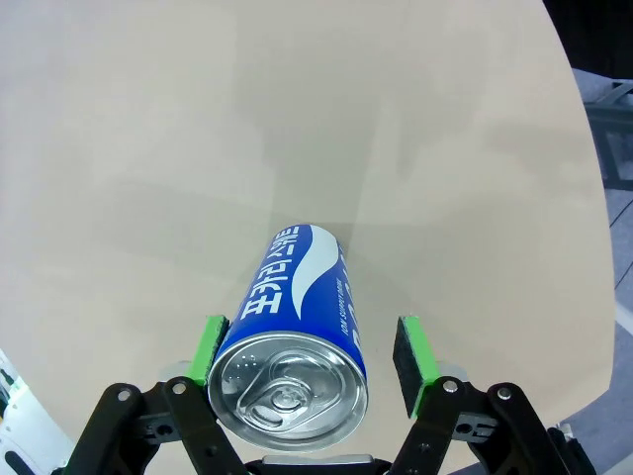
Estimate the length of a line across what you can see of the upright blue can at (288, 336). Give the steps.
Real size ≈ 4.7 cm
Edges: (239, 312), (366, 375)
Apparent size = √((366 − 239)² + (375 − 312)²) = 142 px
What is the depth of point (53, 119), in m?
0.208
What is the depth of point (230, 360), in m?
0.101
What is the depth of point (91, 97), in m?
0.203
